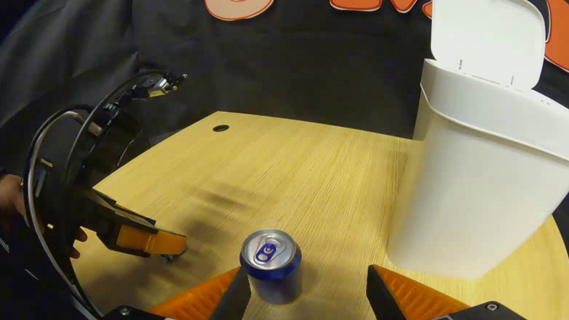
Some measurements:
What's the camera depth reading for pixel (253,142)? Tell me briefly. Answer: 0.591 m.
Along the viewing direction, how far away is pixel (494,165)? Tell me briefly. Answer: Roughly 0.135 m.
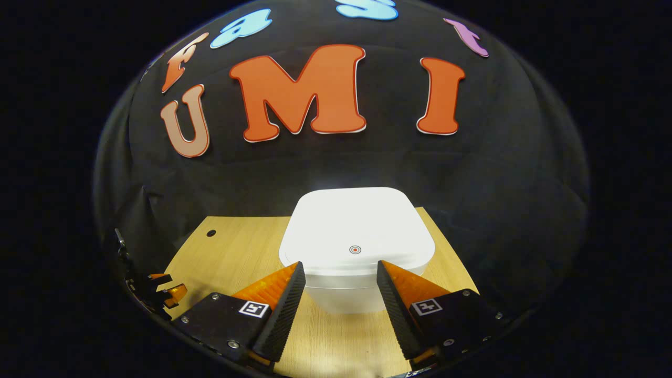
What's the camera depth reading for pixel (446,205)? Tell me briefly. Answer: 0.578 m.
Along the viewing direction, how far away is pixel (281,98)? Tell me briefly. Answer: Roughly 0.333 m.
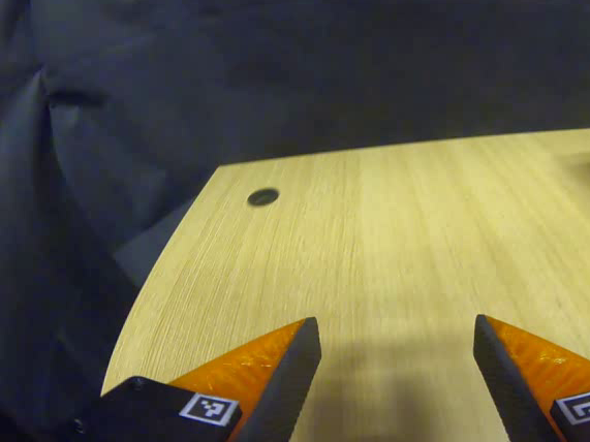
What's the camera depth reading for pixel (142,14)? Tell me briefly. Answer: 0.402 m.
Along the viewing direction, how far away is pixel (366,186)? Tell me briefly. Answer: Roughly 0.457 m.
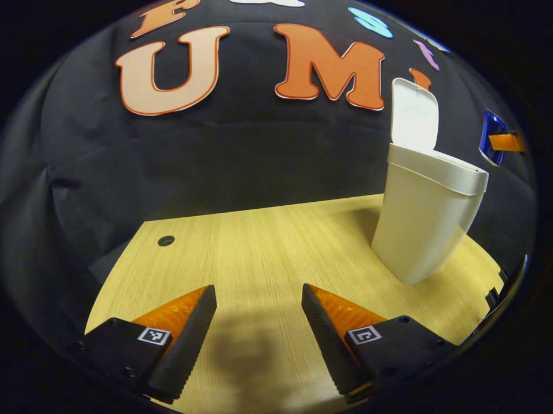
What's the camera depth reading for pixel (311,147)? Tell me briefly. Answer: 0.529 m.
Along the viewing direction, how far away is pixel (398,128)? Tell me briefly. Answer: Roughly 0.327 m.
